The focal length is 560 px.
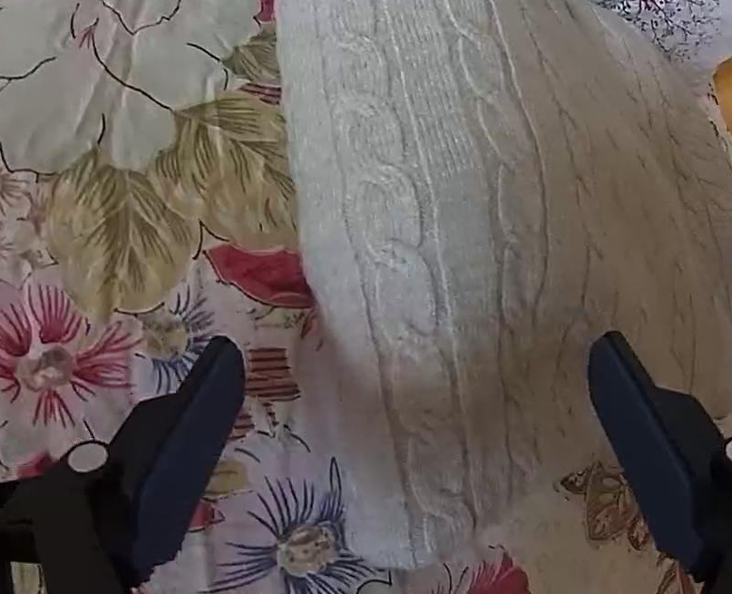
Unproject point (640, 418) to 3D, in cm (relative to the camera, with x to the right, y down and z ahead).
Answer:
(4.7, 2.3, 8.7)

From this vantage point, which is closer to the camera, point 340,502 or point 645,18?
point 340,502

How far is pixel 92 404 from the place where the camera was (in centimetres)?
11.2

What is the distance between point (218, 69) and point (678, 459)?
0.496ft

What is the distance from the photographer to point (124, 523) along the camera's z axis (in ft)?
0.240

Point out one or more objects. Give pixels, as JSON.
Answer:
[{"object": "sweater", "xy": [469, 156]}]

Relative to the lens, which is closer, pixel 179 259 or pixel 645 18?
pixel 179 259

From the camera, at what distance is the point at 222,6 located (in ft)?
0.511

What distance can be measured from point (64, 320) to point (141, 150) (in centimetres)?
4.8

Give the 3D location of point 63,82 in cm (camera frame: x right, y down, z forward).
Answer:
(-7.8, -5.0, 11.9)

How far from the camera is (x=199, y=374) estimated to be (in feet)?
0.331

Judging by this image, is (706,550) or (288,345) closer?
(706,550)

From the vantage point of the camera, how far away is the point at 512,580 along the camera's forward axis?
0.549 ft

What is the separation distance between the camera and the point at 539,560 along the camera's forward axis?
0.578ft

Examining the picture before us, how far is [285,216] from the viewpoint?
15.5 centimetres

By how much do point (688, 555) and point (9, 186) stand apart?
0.147m

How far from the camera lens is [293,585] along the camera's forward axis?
0.128m

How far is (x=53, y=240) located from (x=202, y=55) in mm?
72
